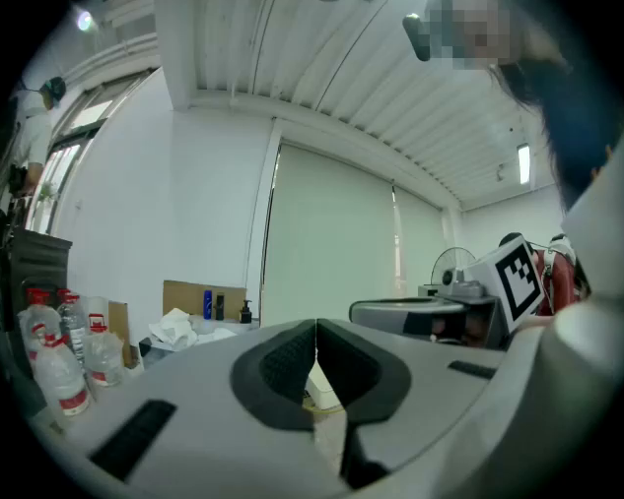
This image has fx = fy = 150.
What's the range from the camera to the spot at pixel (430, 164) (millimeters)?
1824 millimeters
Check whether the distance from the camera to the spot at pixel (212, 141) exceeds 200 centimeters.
no
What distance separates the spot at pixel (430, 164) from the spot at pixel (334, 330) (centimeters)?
294 centimeters
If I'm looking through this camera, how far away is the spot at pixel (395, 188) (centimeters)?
206 centimeters
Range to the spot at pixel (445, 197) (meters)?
2.31 meters
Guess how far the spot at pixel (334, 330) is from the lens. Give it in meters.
0.09 meters
